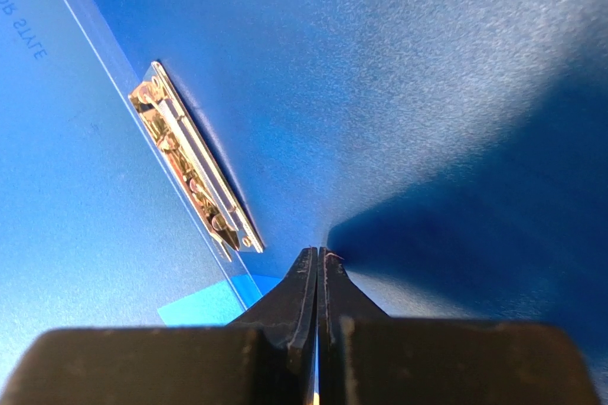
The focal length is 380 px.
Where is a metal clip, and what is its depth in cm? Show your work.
Pixel: (169, 123)
Edges: (143, 80), (241, 251)
Apparent size = √((241 − 143)² + (251 − 80)²) = 197 px
Real size ≈ 9.9 cm
Depth = focal length × real size / apparent size = 380 × 9.9 / 197 = 19.1 cm
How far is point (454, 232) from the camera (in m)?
0.10
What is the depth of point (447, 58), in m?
0.08
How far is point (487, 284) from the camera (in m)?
0.10
